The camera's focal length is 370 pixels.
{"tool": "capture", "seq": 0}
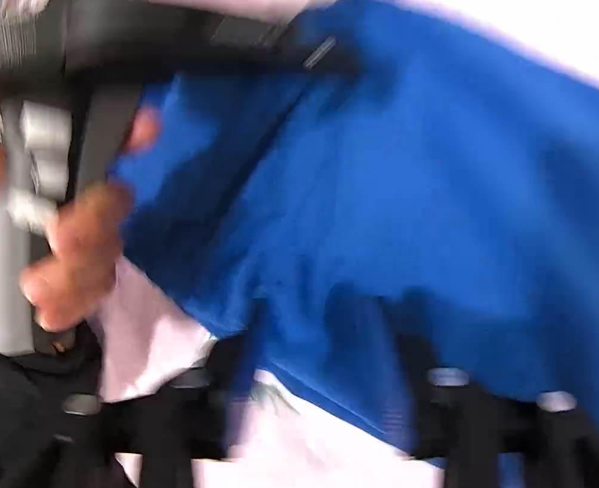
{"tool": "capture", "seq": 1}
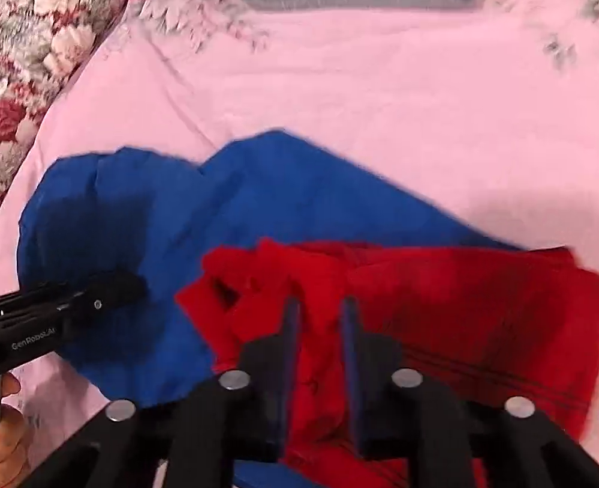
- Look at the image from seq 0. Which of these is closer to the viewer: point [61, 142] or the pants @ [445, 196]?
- It's point [61, 142].
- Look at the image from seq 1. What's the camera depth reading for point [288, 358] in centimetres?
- About 9.2 cm from the camera.
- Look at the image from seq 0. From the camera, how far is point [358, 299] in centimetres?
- Estimated at 15.9 cm.
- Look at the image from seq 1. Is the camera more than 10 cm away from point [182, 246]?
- yes
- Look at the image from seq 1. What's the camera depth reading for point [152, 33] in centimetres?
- It's roughly 37.5 cm from the lens.
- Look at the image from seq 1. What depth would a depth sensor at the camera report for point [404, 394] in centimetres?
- Around 7.3 cm.
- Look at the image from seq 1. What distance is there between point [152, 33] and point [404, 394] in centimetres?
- approx 46.5 cm
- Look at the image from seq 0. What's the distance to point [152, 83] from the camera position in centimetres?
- The camera is 9.6 cm from point [152, 83].
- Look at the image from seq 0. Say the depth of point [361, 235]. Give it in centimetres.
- Maybe 16.5 cm.
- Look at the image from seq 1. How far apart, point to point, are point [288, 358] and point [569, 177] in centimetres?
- That's roughly 20.7 cm.
